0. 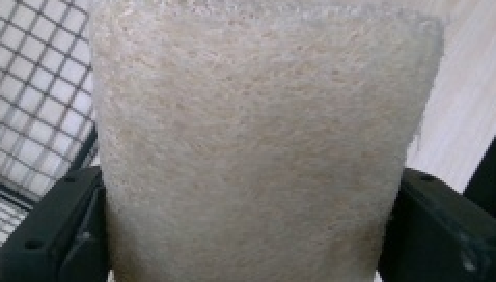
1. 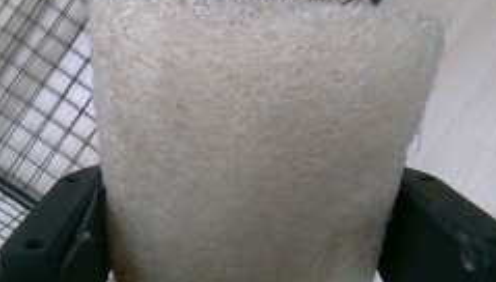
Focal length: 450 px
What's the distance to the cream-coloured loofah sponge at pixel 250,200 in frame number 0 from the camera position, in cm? About 6.9cm from the camera.
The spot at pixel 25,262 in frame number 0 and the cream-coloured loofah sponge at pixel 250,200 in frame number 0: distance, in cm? Just about 3.4cm.
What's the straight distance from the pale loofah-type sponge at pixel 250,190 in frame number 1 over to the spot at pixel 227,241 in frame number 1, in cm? The distance is about 1.0cm.
